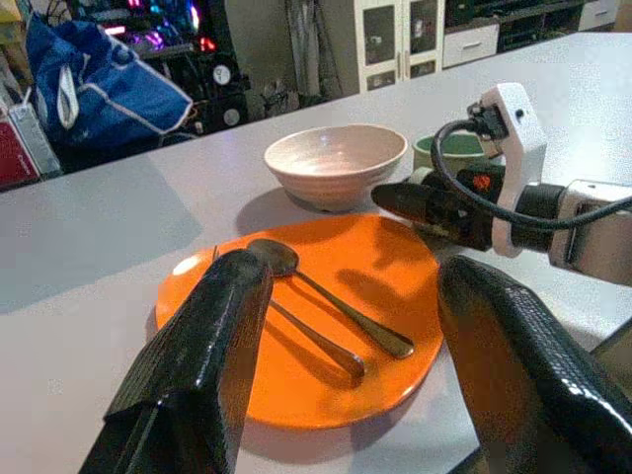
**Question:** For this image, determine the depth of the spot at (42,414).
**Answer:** 26.2 cm

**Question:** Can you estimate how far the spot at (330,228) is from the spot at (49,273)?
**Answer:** 29.5 cm

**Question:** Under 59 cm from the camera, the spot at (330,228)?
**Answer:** yes

